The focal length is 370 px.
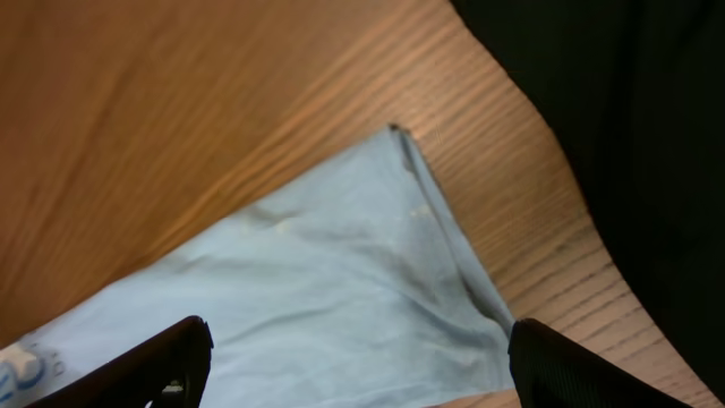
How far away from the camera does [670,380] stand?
20.9cm

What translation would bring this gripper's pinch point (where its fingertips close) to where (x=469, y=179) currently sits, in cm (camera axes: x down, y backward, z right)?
(-4.9, -12.8, 6.7)

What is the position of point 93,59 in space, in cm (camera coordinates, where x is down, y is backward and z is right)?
(-11.5, -29.4, -21.5)

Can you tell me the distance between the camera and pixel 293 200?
0.260m

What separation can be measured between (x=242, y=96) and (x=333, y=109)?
0.069 meters

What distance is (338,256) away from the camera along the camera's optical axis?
25.3 cm

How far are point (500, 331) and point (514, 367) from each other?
0.154 metres

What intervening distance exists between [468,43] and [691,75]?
0.107 m

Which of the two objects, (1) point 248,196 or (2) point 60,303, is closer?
(1) point 248,196

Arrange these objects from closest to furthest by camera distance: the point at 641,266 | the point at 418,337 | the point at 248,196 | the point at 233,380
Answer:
the point at 641,266 → the point at 418,337 → the point at 248,196 → the point at 233,380

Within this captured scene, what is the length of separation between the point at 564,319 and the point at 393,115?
16.2cm

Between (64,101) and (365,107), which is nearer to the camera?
(365,107)

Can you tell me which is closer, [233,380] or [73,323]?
[233,380]

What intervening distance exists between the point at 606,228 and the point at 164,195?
31.0 cm

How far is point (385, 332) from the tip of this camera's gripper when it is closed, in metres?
0.172

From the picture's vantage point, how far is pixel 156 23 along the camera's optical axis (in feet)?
0.885

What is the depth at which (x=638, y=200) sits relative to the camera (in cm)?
19.5

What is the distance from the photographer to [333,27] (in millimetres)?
231

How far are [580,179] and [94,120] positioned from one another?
36.4 centimetres

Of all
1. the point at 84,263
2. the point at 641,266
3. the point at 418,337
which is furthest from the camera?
the point at 84,263

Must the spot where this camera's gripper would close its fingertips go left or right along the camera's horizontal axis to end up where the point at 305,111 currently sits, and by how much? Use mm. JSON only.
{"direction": "left", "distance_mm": 36}

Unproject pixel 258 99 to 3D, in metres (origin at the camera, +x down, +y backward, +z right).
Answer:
(-0.072, -0.255, -0.070)

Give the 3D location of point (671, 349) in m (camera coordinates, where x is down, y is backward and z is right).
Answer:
(0.083, -0.206, 0.176)

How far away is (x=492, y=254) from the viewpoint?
0.742 ft

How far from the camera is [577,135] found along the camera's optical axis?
19.9 cm

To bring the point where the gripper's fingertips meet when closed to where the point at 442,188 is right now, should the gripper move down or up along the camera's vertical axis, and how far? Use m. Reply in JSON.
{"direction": "up", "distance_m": 0.043}

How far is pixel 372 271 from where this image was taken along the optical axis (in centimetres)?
24.8
